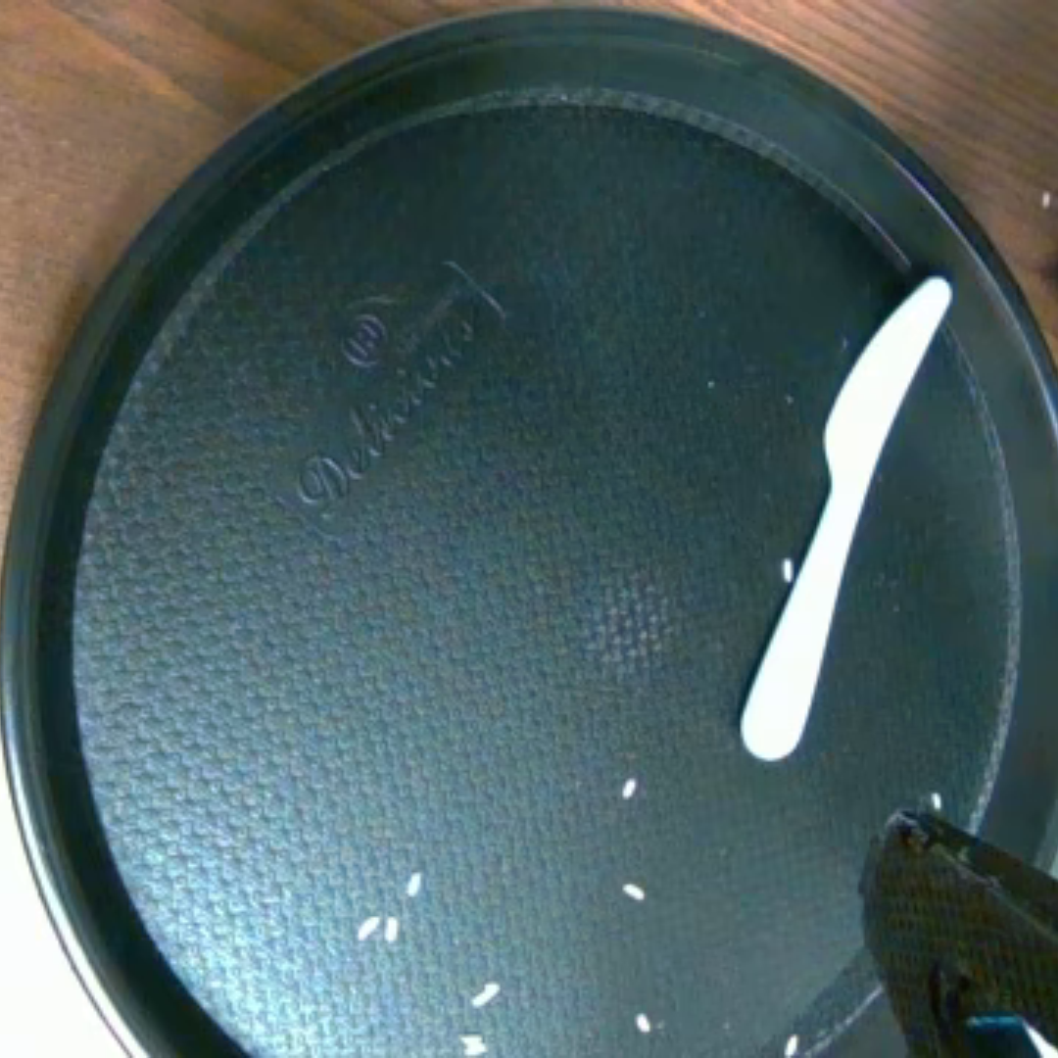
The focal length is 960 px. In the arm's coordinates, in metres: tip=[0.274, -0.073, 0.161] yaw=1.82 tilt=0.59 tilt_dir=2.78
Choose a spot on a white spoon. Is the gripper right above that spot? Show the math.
White spoon: pixel (886, 368)
Going straight down, the gripper lands at: (188, 668)
Error right in the picture ≈ 0.230 m
Error up in the picture ≈ 0.094 m
Picture right, in the arm's axes = (cos(yaw), sin(yaw)) = (cos(1.82), sin(1.82)) = (-0.247, 0.969)
Picture up, in the arm's axes = (-sin(yaw), cos(yaw)) = (-0.969, -0.247)
Move = error right × picture right + error up × picture up = 0.230 × (-0.247, 0.969) + 0.094 × (-0.969, -0.247) = (-0.148, 0.200) m
Goal = tip + move = (0.274, -0.073) + (-0.148, 0.200) = (0.126, 0.127) m
Distance to move = √((-0.148)² + 0.200²) = 0.249 m
Lined up (within 0.02 m)? 0.249 ≥ 0.02, so no
